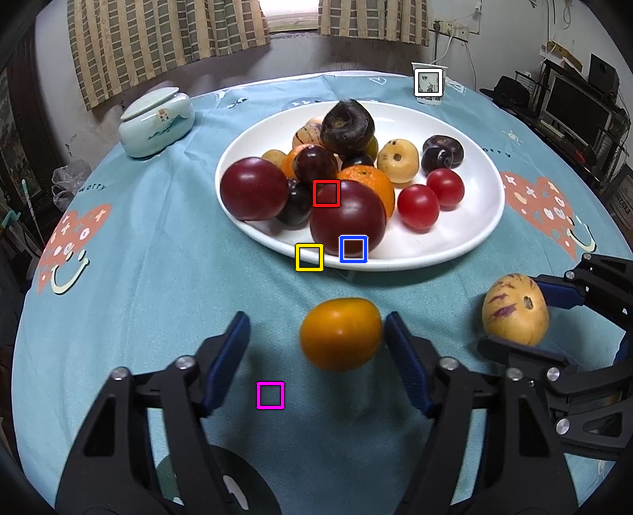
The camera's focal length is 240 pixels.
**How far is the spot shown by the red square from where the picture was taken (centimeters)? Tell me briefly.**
That's 11.4 centimeters.

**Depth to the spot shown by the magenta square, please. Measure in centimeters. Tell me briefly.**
Approximately 10.9 centimeters.

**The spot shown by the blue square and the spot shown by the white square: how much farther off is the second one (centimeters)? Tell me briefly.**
21.9 centimeters farther.

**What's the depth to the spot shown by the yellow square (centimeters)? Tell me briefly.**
12.5 centimeters.

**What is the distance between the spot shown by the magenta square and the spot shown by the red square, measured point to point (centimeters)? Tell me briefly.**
Roughly 10.6 centimeters in a straight line.

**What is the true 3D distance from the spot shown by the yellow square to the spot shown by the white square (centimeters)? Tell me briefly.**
Looks like 43.2 centimeters.

